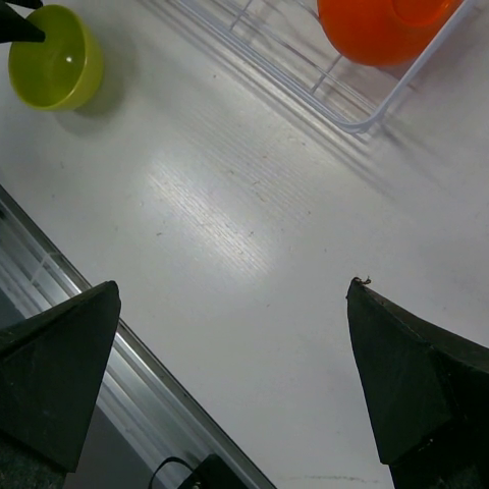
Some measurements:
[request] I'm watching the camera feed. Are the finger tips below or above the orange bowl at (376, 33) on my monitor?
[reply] below
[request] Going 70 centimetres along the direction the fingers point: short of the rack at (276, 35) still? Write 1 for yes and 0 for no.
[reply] 0
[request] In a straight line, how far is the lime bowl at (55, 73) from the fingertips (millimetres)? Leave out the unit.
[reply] 448
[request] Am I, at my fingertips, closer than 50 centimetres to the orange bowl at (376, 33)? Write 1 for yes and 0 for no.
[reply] 1
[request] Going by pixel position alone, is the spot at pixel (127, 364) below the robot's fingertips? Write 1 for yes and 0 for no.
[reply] 1
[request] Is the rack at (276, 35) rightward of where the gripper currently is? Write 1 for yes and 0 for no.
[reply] 1
